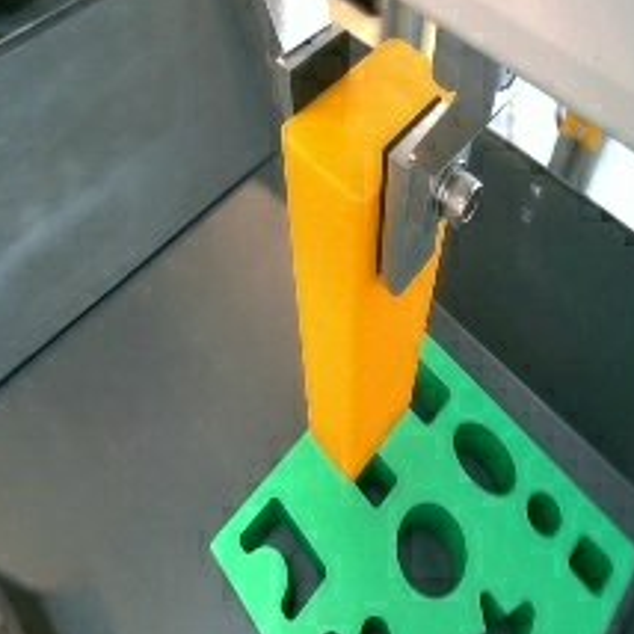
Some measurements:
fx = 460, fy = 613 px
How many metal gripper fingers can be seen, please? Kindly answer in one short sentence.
There are two metal gripper fingers.

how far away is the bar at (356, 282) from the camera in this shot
13.8cm.

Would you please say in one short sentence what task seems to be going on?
The robot seems to be fitting an orange block into a hole in a green board.

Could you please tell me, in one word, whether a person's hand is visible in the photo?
No

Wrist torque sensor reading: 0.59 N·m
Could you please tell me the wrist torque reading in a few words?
0.59 N·m

